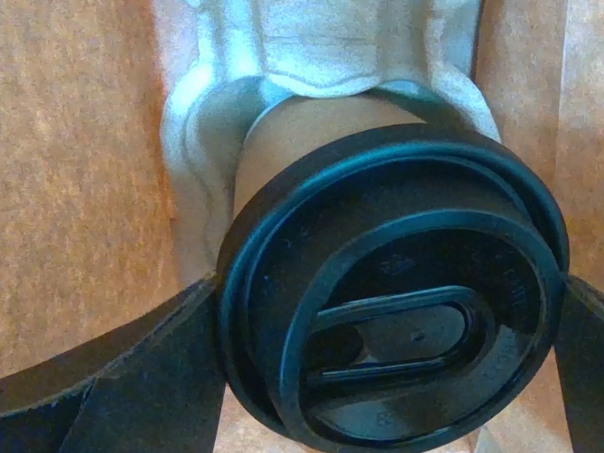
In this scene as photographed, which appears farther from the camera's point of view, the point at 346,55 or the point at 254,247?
the point at 346,55

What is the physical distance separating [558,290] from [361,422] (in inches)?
2.11

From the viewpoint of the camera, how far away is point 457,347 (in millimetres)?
129

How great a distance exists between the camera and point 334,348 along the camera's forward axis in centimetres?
12.5

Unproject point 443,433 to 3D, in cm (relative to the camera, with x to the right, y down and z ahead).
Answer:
(3.4, 4.9, 13.7)

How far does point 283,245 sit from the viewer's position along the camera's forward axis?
0.120 metres

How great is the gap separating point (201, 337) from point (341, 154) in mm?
46

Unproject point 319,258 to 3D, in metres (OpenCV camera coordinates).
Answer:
(0.004, 0.006, 0.113)

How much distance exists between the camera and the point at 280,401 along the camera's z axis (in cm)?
12.1

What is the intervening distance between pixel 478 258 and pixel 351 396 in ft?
0.132

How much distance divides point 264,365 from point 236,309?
13 mm

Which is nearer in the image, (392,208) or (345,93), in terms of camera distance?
(392,208)

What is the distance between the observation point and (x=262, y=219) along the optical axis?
0.393 feet

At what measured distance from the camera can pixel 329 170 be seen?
0.118 m

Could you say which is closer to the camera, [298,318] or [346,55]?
[298,318]

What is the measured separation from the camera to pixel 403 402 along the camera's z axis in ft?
0.433

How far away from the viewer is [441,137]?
11.9 cm

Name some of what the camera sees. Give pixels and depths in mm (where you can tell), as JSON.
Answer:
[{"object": "pulp tray", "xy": [324, 5]}, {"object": "coffee", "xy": [393, 318], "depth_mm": 124}]
